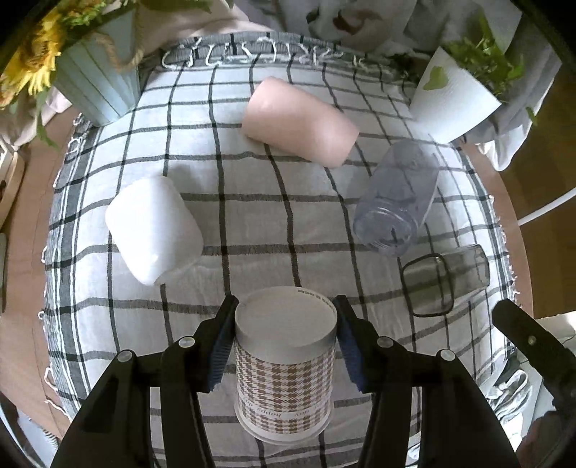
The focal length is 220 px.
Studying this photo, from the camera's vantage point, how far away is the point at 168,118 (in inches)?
8.80

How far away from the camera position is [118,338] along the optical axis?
148 mm

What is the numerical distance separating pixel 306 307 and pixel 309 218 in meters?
0.12

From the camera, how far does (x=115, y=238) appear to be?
0.418 ft

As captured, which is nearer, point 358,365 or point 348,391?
point 358,365

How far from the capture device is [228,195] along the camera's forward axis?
20.4cm

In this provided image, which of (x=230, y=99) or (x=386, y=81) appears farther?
(x=386, y=81)

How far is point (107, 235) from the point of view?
0.17 m

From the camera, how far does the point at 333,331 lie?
92 millimetres

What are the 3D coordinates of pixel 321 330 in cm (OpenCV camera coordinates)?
(1.6, 3.7, 9.0)

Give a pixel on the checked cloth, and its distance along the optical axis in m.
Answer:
(251, 215), 0.201 m

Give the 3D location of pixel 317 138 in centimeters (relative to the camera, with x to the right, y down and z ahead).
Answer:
(2.9, -9.7, 18.6)

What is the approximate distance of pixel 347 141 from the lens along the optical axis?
0.604ft

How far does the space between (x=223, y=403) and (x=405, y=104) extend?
52.0 centimetres

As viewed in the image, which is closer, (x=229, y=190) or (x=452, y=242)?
(x=229, y=190)

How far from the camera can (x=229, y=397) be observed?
152 mm

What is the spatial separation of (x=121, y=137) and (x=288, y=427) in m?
0.34

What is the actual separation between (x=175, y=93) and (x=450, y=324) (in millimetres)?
484

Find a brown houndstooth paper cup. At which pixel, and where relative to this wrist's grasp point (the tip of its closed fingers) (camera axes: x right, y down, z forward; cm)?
(284, 367), offset (0.0, 1.7, -4.8)
